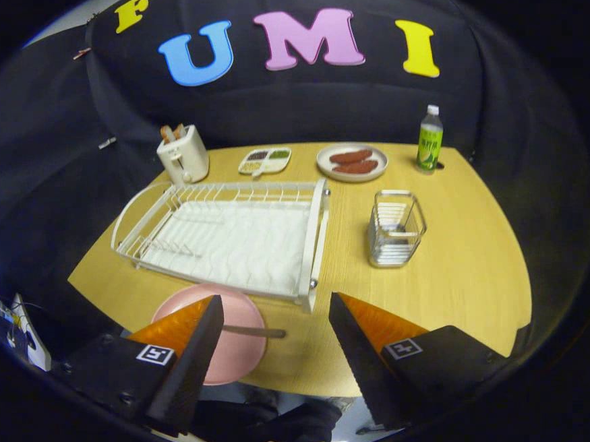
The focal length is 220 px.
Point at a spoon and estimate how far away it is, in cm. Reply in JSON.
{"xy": [255, 331], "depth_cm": 27.1}
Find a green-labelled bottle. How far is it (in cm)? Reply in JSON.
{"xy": [431, 138], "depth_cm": 41.7}
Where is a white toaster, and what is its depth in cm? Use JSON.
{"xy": [183, 154], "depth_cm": 59.8}
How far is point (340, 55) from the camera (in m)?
0.54
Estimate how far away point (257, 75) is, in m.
0.65
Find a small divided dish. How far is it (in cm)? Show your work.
Location: (266, 161)
Edge pixels: (239, 164), (289, 160)
Apparent span = √((289 - 239)² + (164 - 160)²) = 50 px
Real span ≈ 16.3 cm
Depth = focal length × real span / apparent span = 220 × 16.3 / 50 = 71.7 cm
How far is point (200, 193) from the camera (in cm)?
60.6
